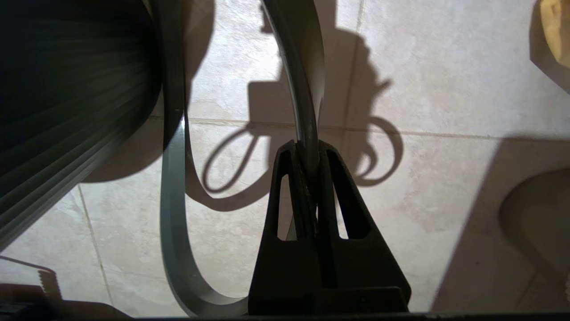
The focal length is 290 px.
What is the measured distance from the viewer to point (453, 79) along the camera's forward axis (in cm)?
28.8

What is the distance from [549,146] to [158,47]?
43.1cm

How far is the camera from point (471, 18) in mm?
263

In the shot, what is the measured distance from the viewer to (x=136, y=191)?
0.35 m

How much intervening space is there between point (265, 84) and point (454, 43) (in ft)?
0.61

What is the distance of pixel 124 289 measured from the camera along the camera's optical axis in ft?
1.37

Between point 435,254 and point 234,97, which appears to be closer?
point 234,97

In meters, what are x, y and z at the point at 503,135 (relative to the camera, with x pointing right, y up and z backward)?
(0.241, 0.030, -0.315)

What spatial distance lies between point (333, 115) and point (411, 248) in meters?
0.22

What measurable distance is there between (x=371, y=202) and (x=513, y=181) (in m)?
0.17

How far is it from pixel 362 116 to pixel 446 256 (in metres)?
0.24

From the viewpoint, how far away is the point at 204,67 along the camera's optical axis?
0.28 metres

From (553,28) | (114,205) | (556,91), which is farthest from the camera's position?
(114,205)

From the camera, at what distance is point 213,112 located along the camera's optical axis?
0.30 m

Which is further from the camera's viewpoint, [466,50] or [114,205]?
[114,205]

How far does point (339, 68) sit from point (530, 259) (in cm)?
31.1

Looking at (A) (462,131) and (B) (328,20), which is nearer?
(B) (328,20)

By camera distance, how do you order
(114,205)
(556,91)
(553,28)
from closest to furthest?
(553,28), (556,91), (114,205)

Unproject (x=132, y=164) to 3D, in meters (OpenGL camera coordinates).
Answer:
(-0.178, -0.002, -0.334)

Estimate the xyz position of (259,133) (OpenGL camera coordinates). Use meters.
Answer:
(-0.029, 0.033, -0.315)

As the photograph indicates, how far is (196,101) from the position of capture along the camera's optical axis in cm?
29.8

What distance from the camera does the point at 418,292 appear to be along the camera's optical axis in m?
0.42

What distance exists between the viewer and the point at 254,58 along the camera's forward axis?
280 mm
